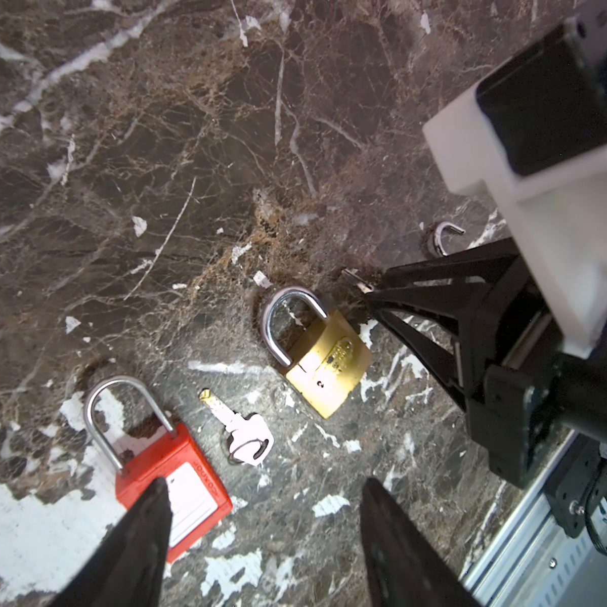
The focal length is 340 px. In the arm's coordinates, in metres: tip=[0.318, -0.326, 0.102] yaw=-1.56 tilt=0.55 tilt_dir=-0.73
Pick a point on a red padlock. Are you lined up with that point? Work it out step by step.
Red padlock: pixel (172, 458)
Going straight down, the gripper lands at: (191, 394)
Error right in the picture: about -0.013 m
Error up in the picture: about -0.021 m
Picture right, in the arm's axes = (cos(yaw), sin(yaw)) = (cos(-1.56), sin(-1.56)) = (0.011, -1.000)
Picture up, in the arm's axes = (-sin(yaw), cos(yaw)) = (1.000, 0.011)
Move = error right * picture right + error up * picture up = -0.013 * (0.011, -1.000) + (-0.021) * (1.000, 0.011) = (-0.021, 0.013) m
Goal = tip + move = (0.318, -0.326) + (-0.021, 0.013) = (0.297, -0.313) m
Distance to move = sqrt((-0.021)^2 + 0.013^2) = 0.025 m
Lined up (within 0.02 m)? 0.025 >= 0.02, so no
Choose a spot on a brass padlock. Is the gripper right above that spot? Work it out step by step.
Brass padlock: pixel (328, 361)
Going straight down, the gripper lands at: (191, 394)
Error right in the picture: about 0.073 m
Error up in the picture: about 0.013 m
Picture right, in the arm's axes = (cos(yaw), sin(yaw)) = (cos(-1.56), sin(-1.56)) = (0.011, -1.000)
Picture up, in the arm's axes = (-sin(yaw), cos(yaw)) = (1.000, 0.011)
Move = error right * picture right + error up * picture up = 0.073 * (0.011, -1.000) + 0.013 * (1.000, 0.011) = (0.014, -0.073) m
Goal = tip + move = (0.318, -0.326) + (0.014, -0.073) = (0.332, -0.399) m
Distance to move = sqrt(0.014^2 + (-0.073)^2) = 0.074 m
Lined up (within 0.02 m)? 0.074 >= 0.02, so no
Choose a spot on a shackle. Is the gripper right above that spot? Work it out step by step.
Shackle: pixel (115, 380)
Going straight down, the gripper lands at: (191, 394)
Error right in the picture: about -0.036 m
Error up in the picture: about 0.014 m
Picture right, in the arm's axes = (cos(yaw), sin(yaw)) = (cos(-1.56), sin(-1.56)) = (0.011, -1.000)
Picture up, in the arm's axes = (-sin(yaw), cos(yaw)) = (1.000, 0.011)
Move = error right * picture right + error up * picture up = -0.036 * (0.011, -1.000) + 0.014 * (1.000, 0.011) = (0.014, 0.036) m
Goal = tip + move = (0.318, -0.326) + (0.014, 0.036) = (0.332, -0.290) m
Distance to move = sqrt(0.014^2 + 0.036^2) = 0.039 m
Lined up (within 0.02 m)? 0.039 >= 0.02, so no
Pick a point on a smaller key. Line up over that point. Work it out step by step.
Smaller key: pixel (250, 445)
Going straight down, the gripper lands at: (191, 394)
Error right in the picture: about 0.033 m
Error up in the picture: about -0.031 m
Picture right, in the arm's axes = (cos(yaw), sin(yaw)) = (cos(-1.56), sin(-1.56)) = (0.011, -1.000)
Picture up, in the arm's axes = (-sin(yaw), cos(yaw)) = (1.000, 0.011)
Move = error right * picture right + error up * picture up = 0.033 * (0.011, -1.000) + (-0.031) * (1.000, 0.011) = (-0.031, -0.033) m
Goal = tip + move = (0.318, -0.326) + (-0.031, -0.033) = (0.287, -0.359) m
Distance to move = sqrt((-0.031)^2 + (-0.033)^2) = 0.045 m
Already lined up (within 0.02 m)? 0.045 >= 0.02, so no
